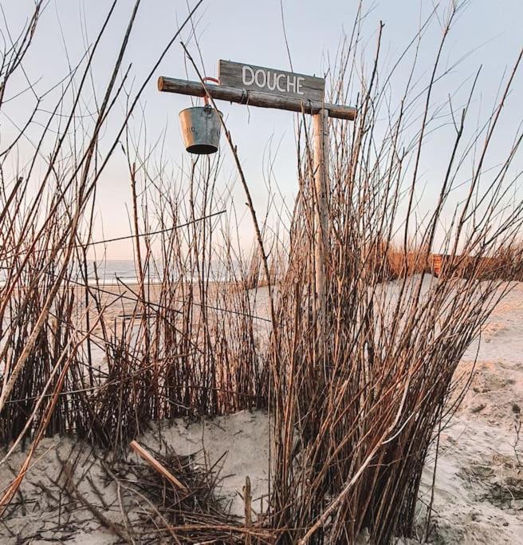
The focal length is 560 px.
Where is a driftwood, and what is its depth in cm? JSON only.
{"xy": [158, 466], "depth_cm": 240.6}
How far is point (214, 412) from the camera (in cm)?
345.0
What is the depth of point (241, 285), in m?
3.676
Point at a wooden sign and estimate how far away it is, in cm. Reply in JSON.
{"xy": [271, 80], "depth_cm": 346.2}
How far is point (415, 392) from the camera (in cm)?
235.4
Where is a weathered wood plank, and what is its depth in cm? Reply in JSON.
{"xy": [253, 97], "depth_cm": 341.2}
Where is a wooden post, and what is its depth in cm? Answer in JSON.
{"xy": [322, 215], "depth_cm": 296.0}
